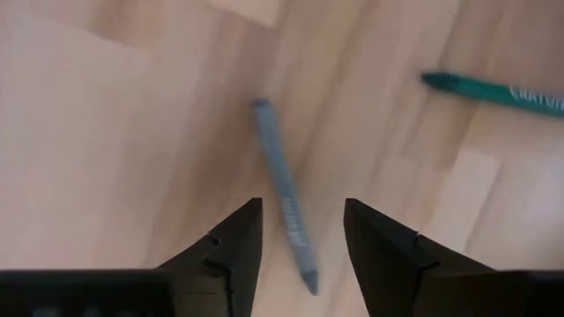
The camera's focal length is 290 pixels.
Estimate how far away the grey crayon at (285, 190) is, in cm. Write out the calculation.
Actual size ≈ 9.1 cm
Endpoints: (260, 98), (314, 294)
Size in pixels = √((314 - 260)² + (294 - 98)²) = 203 px
Depth = focal length · actual size / size in pixels = 290 · 9.1 / 203 = 13.0 cm
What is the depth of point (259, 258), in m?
0.10
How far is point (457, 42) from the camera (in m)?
0.12
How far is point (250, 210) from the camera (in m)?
0.09
